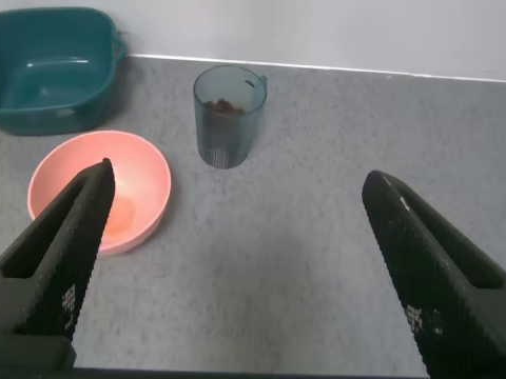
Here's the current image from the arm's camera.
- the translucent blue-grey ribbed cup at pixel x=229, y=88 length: 0.126 meters
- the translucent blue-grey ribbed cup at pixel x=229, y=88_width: 0.073 meters
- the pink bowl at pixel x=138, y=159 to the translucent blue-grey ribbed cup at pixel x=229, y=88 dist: 0.143 meters
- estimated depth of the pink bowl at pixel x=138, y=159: 0.408 meters
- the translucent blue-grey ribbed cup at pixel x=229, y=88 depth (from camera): 0.428 meters
